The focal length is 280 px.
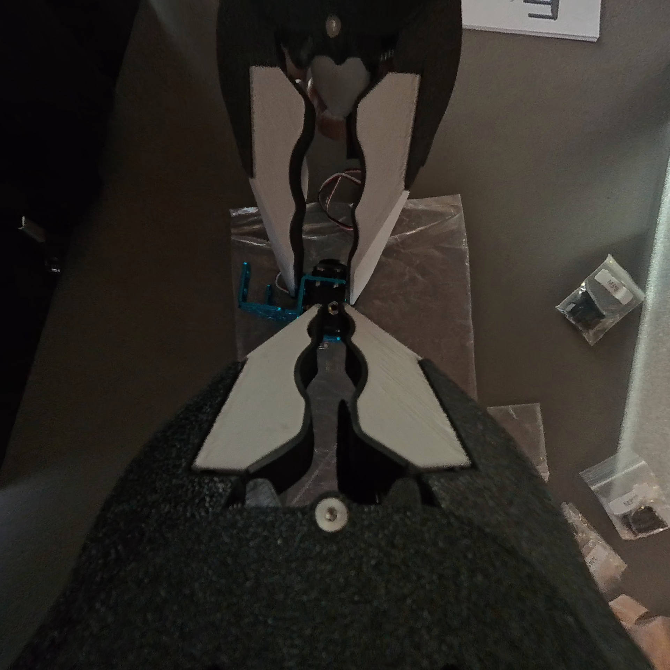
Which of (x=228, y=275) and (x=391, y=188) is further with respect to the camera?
(x=228, y=275)

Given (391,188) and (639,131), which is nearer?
(391,188)

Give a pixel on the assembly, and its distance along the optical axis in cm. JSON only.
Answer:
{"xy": [322, 290], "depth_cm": 15.6}

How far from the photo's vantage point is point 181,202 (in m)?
0.212

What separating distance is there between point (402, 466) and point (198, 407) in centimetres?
5.6

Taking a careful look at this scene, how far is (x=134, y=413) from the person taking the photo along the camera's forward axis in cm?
20.4

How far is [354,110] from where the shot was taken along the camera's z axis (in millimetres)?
118

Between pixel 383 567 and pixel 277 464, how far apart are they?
0.031 m

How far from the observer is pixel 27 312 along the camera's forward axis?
190mm

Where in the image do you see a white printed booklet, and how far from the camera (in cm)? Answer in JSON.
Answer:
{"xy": [526, 17], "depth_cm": 22.3}

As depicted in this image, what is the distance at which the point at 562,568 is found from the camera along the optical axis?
0.048 m

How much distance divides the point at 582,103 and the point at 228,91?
0.274m

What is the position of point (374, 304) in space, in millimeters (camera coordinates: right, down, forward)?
(30, -23, 212)

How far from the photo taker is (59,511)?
0.655ft

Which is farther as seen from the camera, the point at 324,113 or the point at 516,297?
the point at 516,297

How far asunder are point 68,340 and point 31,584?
172 millimetres

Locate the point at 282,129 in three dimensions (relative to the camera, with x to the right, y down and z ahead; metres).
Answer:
(-0.023, -0.091, 0.124)

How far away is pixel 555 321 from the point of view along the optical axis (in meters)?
0.214

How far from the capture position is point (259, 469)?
64 mm
